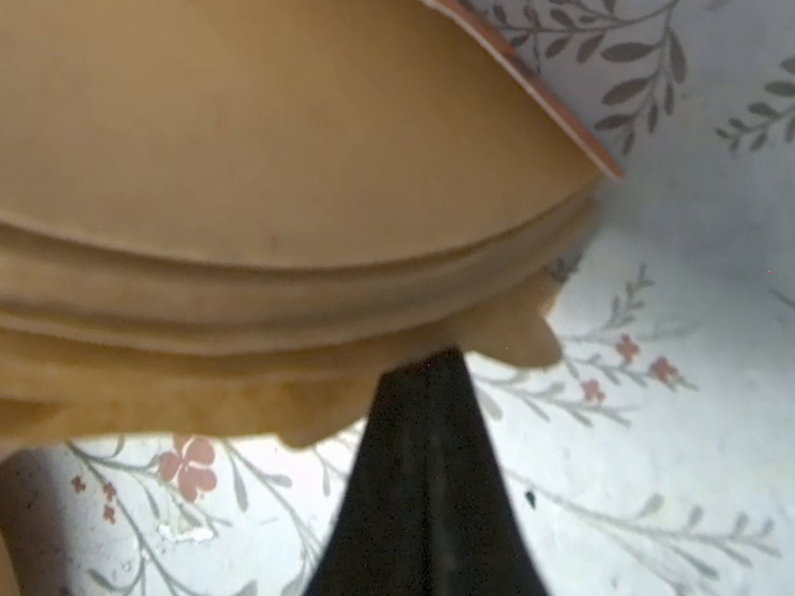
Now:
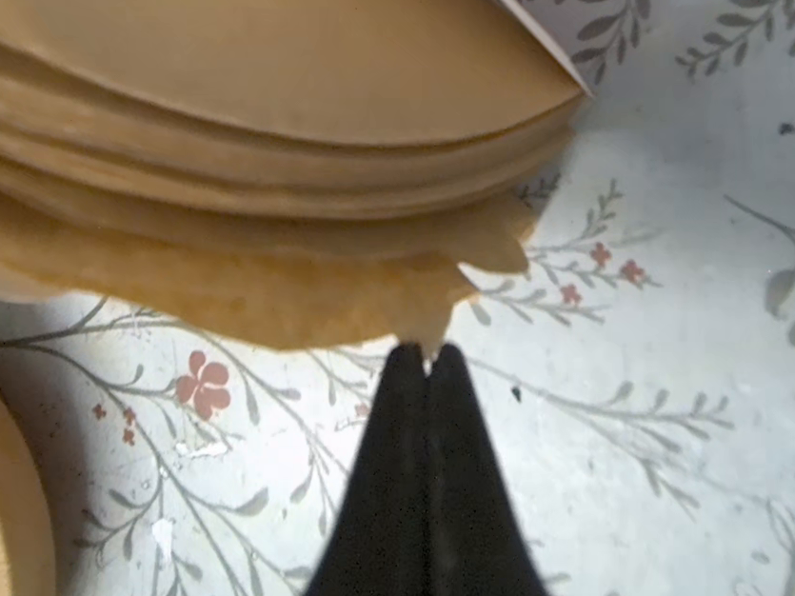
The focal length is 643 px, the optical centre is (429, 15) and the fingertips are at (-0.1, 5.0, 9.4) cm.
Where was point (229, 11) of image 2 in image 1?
[189, 110]
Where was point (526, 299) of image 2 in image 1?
[543, 393]
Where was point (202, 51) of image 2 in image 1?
[150, 170]
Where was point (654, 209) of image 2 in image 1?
[689, 301]
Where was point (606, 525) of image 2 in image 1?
out of view
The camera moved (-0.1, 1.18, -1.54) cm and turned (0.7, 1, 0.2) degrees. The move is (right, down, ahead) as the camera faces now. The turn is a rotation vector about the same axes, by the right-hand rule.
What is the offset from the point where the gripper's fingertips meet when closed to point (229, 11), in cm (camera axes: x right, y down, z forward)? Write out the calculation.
In image 1: (189, 110)
Lens distortion: small
Without the rotation = (189, 110) rotated by (-0.7, -1, -0.2) degrees = (176, 120)
Disparity in y = 120 - 11 = 109 px
Pixels from centre = 120 - 15 = 105 px
Depth = (focal length · move down - pixels from centre · move ahead) / disparity = (643 · 1.18 - 105 · (-1.54)) / 109 = (758.74 - (-161.7)) / 109 = 920.44 / 109 = 8.4 cm
Right of the camera = (x - centre x) · depth / focal length = (229 - 429) · 8.4 / 643 = -2.6 cm
Down from the camera = (y - centre y) · depth / focal length = (11 - 15) · 8.4 / 643 = -0.1 cm
From the fingertips = (right, down, depth) - fingertips = (-2.6, -0.1, 8.4) - (-0.1, 5.0, 9.4) = (-2.5, -5.1, -1.0) cm
Between the fingers? no
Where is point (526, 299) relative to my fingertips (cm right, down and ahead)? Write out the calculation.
In image 1: (543, 393)
Lens distortion: small
Without the rotation = (543, 393) rotated by (-0.7, -1, -0.2) degrees = (534, 402)
Disparity in y = 402 - 299 = 103 px
Pixels from centre = 402 - 15 = 387 px
Depth = (focal length · move down - pixels from centre · move ahead) / disparity = (643 · 1.18 - 387 · (-1.54)) / 103 = (758.74 - (-595.98)) / 103 = 1354.72 / 103 = 13.2 cm
Right of the camera ≈ 2.0 cm
Down from the camera ≈ 5.5 cm
From the fingertips = (right, down, depth) - fingertips = (2.0, 5.5, 13.2) - (-0.1, 5.0, 9.4) = (2.1, 0.5, 3.8) cm
Between the fingers? no
